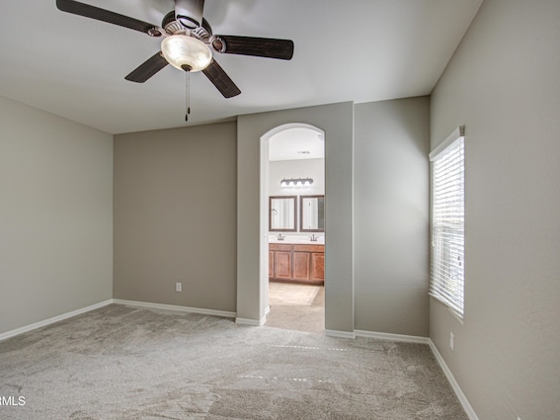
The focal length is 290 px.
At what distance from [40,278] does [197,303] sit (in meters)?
1.93

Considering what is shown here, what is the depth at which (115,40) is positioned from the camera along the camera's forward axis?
83.4 inches

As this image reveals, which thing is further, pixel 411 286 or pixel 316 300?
pixel 316 300

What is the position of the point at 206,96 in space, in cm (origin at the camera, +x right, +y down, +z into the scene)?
(-80, -123, 309)

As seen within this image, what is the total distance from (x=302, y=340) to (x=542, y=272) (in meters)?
2.40

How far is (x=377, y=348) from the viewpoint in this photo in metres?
2.98

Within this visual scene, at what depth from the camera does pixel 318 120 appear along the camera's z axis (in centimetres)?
340

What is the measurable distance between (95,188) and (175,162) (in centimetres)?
127

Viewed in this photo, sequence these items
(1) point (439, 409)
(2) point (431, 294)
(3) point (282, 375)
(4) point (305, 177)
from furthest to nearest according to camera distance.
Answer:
(4) point (305, 177) > (2) point (431, 294) > (3) point (282, 375) > (1) point (439, 409)

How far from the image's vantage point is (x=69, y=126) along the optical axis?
3.84 meters

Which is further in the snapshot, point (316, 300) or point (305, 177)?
point (305, 177)

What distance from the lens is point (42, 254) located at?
3495 mm

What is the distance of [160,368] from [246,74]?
2.76 m

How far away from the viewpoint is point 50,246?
3.60m

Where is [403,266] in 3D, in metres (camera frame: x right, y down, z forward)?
(1.34, 0.61, 3.18)

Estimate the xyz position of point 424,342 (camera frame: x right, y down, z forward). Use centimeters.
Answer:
(152, 140, 309)

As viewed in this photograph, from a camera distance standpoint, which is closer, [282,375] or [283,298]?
[282,375]

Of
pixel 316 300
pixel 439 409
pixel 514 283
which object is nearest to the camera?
pixel 514 283

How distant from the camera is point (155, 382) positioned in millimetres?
2298

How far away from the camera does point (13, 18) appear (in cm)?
187

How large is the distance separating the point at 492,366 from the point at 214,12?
8.88ft

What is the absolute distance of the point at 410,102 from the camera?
10.5ft

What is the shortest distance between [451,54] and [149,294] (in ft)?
15.1
